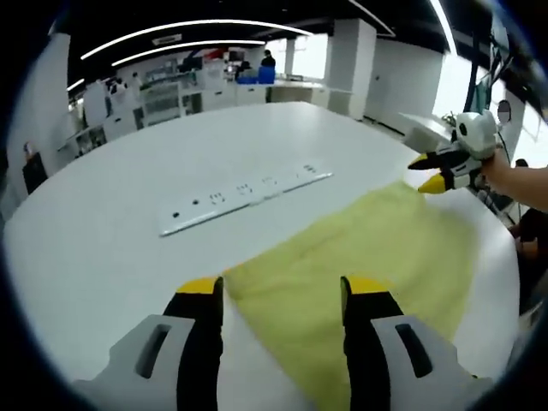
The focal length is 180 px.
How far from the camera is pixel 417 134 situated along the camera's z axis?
1.510m

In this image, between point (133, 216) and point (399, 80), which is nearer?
point (133, 216)

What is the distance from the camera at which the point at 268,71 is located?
1.948m

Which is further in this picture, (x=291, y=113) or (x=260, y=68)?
(x=260, y=68)

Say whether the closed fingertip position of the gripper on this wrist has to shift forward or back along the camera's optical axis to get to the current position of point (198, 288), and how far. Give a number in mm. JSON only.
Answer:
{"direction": "back", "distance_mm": 39}

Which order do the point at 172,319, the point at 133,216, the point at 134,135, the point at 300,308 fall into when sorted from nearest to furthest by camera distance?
the point at 172,319 < the point at 300,308 < the point at 133,216 < the point at 134,135

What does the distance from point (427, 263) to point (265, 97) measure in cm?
236.0

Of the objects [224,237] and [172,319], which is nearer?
[172,319]

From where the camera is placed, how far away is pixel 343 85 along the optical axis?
3.302m

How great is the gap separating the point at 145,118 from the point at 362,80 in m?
4.140

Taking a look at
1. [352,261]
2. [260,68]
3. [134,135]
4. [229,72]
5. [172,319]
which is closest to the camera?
[172,319]

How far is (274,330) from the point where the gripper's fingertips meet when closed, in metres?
0.057

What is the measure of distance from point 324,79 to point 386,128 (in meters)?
2.038

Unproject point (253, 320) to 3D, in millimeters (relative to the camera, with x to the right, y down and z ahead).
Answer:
(-23, 101, 131)

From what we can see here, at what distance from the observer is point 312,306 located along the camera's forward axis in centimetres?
14.1

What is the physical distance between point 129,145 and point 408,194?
2.409ft

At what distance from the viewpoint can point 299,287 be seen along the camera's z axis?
15.8cm

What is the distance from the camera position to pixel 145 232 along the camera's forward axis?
186 mm

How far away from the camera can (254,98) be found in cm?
196.1

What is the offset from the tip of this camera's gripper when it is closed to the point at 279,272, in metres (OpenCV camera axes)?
(0.001, 0.018, 0.045)

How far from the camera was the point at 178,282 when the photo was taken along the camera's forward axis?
0.148m

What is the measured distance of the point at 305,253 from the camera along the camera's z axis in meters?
0.187

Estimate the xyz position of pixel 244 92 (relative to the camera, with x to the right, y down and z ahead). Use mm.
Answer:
(-436, -1299, 1854)

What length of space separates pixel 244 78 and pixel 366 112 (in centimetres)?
353.8

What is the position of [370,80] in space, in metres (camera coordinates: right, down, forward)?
(2.320, -3.162, 3.546)

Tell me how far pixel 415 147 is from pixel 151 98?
287.1 centimetres

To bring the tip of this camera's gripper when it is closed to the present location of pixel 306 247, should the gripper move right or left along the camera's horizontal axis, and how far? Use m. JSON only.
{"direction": "right", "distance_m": 0.031}
